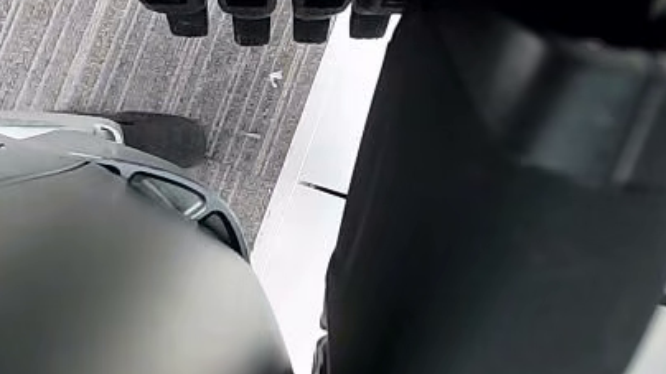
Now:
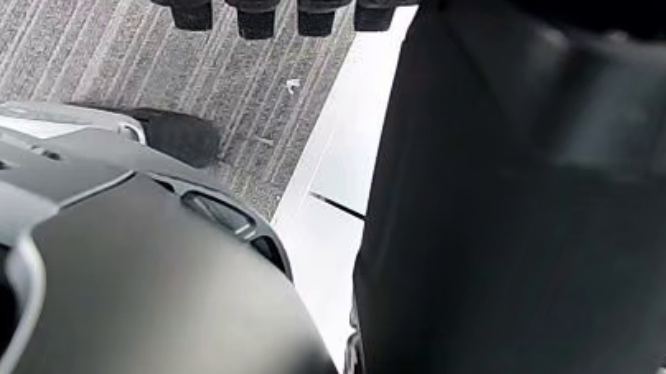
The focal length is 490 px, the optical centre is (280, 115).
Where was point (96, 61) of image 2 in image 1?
[76, 69]
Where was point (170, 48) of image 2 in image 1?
[150, 50]
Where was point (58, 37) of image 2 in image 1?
[36, 47]
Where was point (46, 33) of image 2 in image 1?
[24, 44]
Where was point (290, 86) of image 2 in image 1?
[273, 79]
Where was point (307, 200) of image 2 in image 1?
[297, 189]
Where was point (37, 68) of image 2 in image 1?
[17, 80]
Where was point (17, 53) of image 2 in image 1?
out of view
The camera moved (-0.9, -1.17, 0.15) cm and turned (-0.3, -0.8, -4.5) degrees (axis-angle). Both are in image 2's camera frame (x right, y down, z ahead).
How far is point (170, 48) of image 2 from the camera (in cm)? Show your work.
In image 1: (150, 50)
Lens distortion: small
Without the rotation = (150, 50) rotated by (0.3, 0.8, 4.5) degrees = (163, 38)
Disparity in y = 38 - 48 = -10 px
Pixels from centre = 38 - 115 = -77 px
Depth = (focal length * move down - pixels from centre * move ahead) / disparity = (490 * (-1.17) - (-77) * 0.15) / (-10) = (-573.3 - (-11.55)) / (-10) = -561.75 / (-10) = 56.2 cm
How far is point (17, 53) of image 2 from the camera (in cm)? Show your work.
In image 1: out of view, so can't triangulate
Depth ~ 52.6 cm
